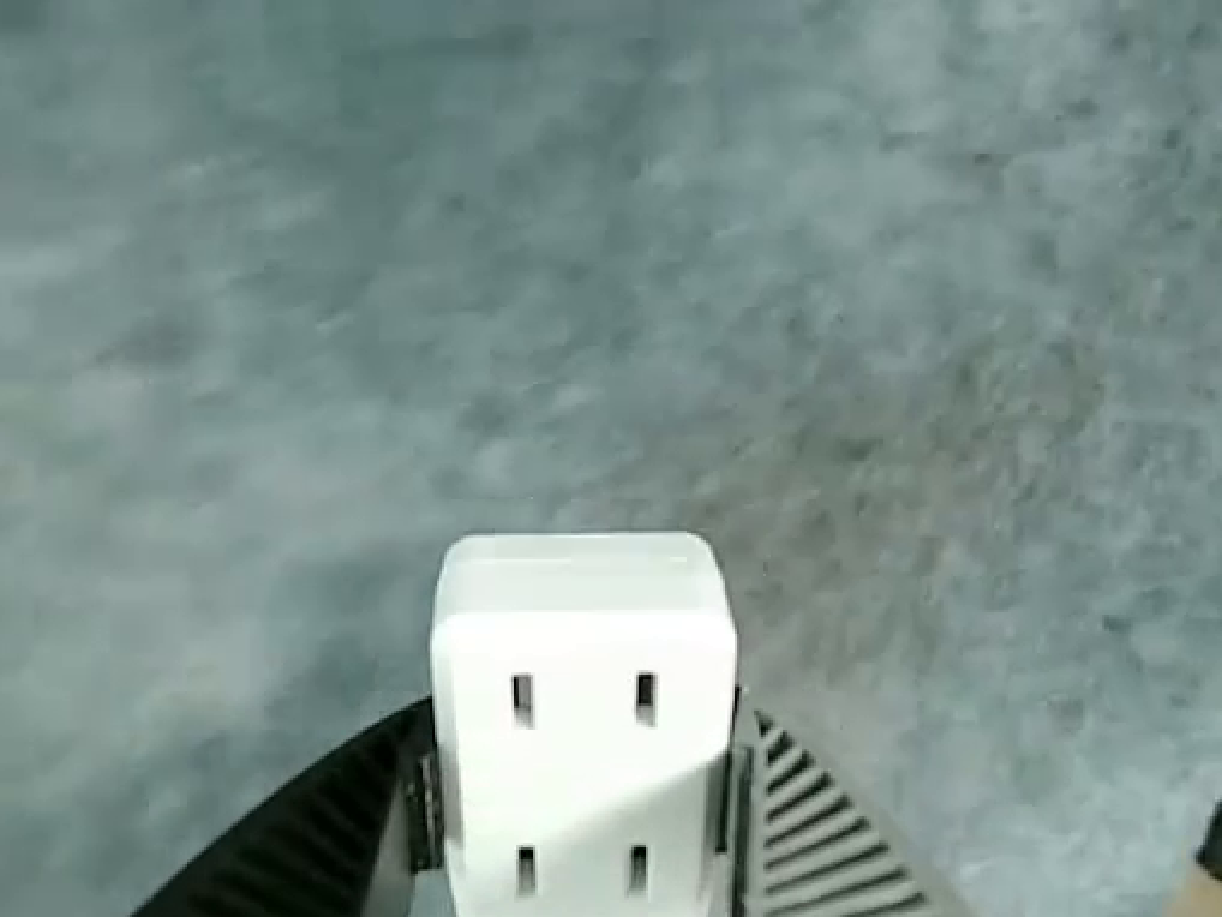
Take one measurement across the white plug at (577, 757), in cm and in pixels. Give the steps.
Real span ≈ 3.0 cm
Opposite edges: (440, 757), (723, 757)
Apparent span = 723 − 440 = 283 px
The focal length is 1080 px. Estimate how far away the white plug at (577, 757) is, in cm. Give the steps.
Depth = focal length × real span / apparent span = 1080 × 3.0 / 283 = 11.4 cm
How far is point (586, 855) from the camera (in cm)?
12.1
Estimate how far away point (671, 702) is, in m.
0.110
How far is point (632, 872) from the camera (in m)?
0.123
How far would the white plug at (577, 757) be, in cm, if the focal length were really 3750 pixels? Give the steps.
Depth = focal length × real span / apparent span = 3750 × 3.0 / 283 = 39.8 cm
